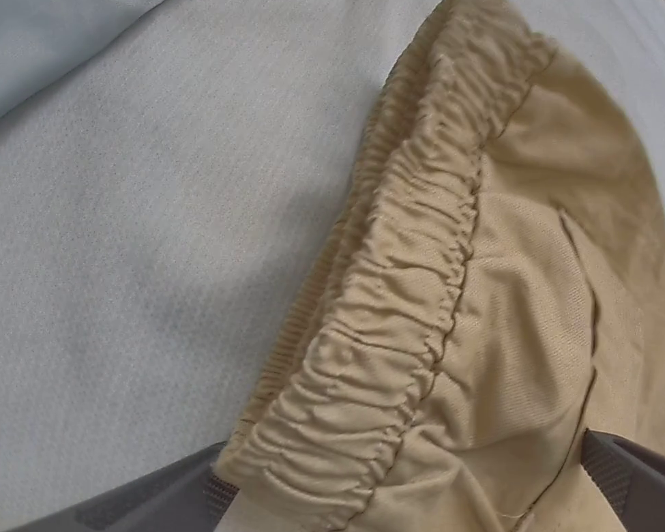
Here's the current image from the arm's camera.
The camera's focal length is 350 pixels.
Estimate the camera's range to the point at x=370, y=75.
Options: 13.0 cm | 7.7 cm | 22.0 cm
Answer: 13.0 cm
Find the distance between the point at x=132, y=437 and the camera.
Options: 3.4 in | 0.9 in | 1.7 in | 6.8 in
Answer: 3.4 in
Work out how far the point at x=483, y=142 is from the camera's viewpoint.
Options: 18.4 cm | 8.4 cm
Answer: 8.4 cm
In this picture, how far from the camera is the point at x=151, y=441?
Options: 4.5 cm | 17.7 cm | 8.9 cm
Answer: 8.9 cm
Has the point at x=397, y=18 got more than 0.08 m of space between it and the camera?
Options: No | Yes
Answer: Yes
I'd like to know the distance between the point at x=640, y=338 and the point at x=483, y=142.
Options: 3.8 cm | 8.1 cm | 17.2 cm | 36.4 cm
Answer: 17.2 cm
